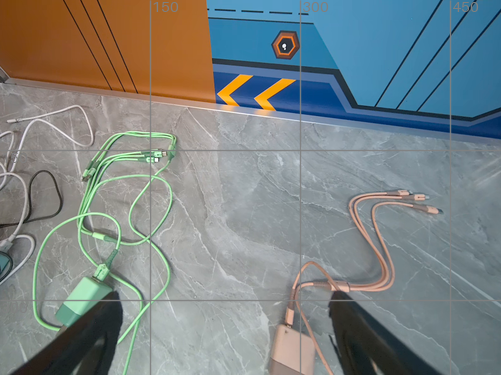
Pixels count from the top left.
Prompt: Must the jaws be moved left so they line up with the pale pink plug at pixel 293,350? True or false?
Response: False.

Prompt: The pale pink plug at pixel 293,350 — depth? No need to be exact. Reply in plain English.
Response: 22 cm, roughly.

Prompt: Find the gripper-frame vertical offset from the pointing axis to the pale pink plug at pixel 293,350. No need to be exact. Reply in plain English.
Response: Nudge it 16 cm down.

